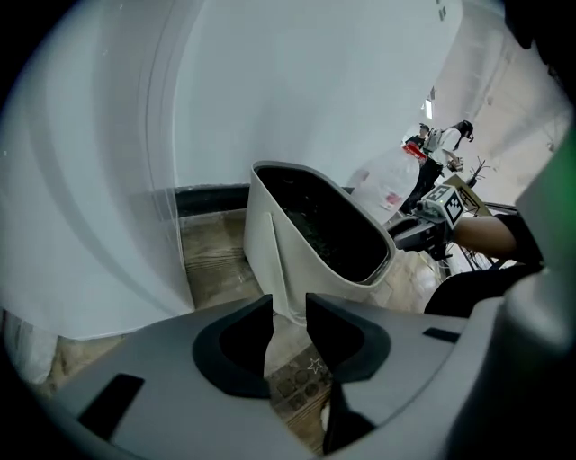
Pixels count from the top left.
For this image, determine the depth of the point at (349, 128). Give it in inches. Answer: 17.3 inches.
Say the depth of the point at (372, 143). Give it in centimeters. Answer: It's about 58.5 centimeters away.
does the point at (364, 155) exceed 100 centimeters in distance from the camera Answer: no
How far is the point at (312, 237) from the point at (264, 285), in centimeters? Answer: Just about 14.1 centimeters.
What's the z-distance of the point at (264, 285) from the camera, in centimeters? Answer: It's about 26.9 centimeters away.
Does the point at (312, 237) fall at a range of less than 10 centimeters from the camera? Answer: no
